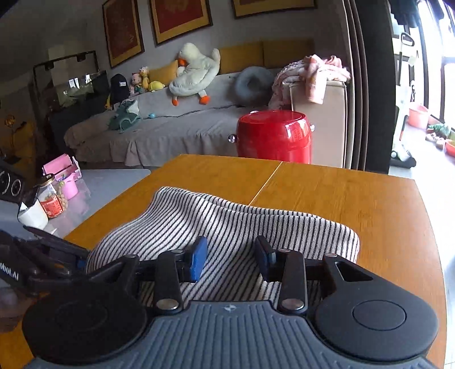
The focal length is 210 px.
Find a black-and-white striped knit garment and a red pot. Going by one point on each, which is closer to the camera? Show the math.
Black-and-white striped knit garment: pixel (177, 215), depth ≈ 16.9 cm
Red pot: pixel (273, 135), depth ≈ 58.4 cm
Comparison: 16.9 < 58.4
Closer: black-and-white striped knit garment
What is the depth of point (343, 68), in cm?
73.9
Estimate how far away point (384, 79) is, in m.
0.855
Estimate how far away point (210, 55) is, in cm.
153.8
